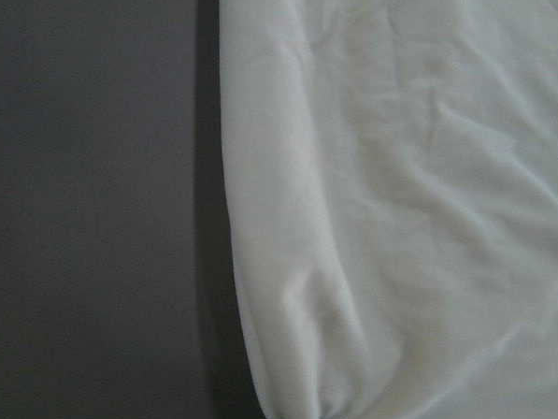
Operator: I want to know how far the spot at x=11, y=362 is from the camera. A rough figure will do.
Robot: Its depth is about 6 inches.
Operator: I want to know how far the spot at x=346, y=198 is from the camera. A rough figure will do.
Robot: Its depth is about 7 inches.
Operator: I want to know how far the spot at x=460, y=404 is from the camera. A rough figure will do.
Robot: Its depth is about 6 inches.
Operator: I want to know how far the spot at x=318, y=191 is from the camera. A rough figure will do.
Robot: Its depth is about 6 inches.
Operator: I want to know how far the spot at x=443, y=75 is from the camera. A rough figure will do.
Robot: Its depth is about 7 inches.
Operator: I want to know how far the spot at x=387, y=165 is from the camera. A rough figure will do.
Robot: Its depth is about 7 inches.
